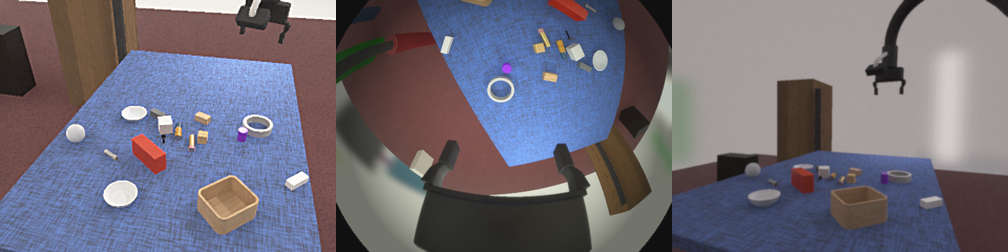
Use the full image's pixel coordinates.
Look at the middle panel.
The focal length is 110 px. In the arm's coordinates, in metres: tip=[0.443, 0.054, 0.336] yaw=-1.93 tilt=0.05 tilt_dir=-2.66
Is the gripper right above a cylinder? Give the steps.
Cylinder: pixel (507, 67)
Where the gripper would land: (504, 69)
Error right in the picture ≈ 0.006 m
Error up in the picture ≈ 0.007 m
Picture right, in the arm's axes = (cos(yaw), sin(yaw)) = (cos(-1.93), sin(-1.93)) = (-0.352, -0.936)
Picture up, in the arm's axes = (-sin(yaw), cos(yaw)) = (0.936, -0.352)
Move = error right × picture right + error up × picture up = 0.006 × (-0.352, -0.936) + 0.007 × (0.936, -0.352) = (0.004, -0.008) m
Goal = tip + move = (0.443, 0.054) + (0.004, -0.008) = (0.447, 0.046) m
Distance to move = √(0.004² + (-0.008)²) = 0.009 m
Lined up (within 0.02 m)? 0.009 < 0.02, so yes
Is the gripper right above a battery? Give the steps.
Battery: pixel (544, 37)
Where the gripper would land: (504, 69)
Error right in the picture ≈ 0.120 m
Error up in the picture ≈ 0.113 m
Picture right, in the arm's axes = (cos(yaw), sin(yaw)) = (cos(-1.93), sin(-1.93)) = (-0.352, -0.936)
Picture up, in the arm's axes = (-sin(yaw), cos(yaw)) = (0.936, -0.352)
Move = error right × picture right + error up × picture up = 0.120 × (-0.352, -0.936) + 0.113 × (0.936, -0.352) = (0.064, -0.152) m
Goal = tip + move = (0.443, 0.054) + (0.064, -0.152) = (0.507, -0.098) m
Distance to move = √(0.064² + (-0.152)²) = 0.165 m
Lined up (within 0.02 m)? 0.165 ≥ 0.02, so no
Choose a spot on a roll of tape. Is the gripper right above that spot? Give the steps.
Roll of tape: pixel (500, 98)
Where the gripper would land: (504, 69)
Error right in the picture ≈ -0.013 m
Error up in the picture ≈ -0.115 m
Picture right, in the arm's axes = (cos(yaw), sin(yaw)) = (cos(-1.93), sin(-1.93)) = (-0.352, -0.936)
Picture up, in the arm's axes = (-sin(yaw), cos(yaw)) = (0.936, -0.352)
Move = error right × picture right + error up × picture up = -0.013 × (-0.352, -0.936) + (-0.115) × (0.936, -0.352) = (-0.103, 0.053) m
Goal = tip + move = (0.443, 0.054) + (-0.103, 0.053) = (0.340, 0.107) m
Distance to move = √((-0.103)² + 0.053²) = 0.116 m
Lined up (within 0.02 m)? 0.116 ≥ 0.02, so no
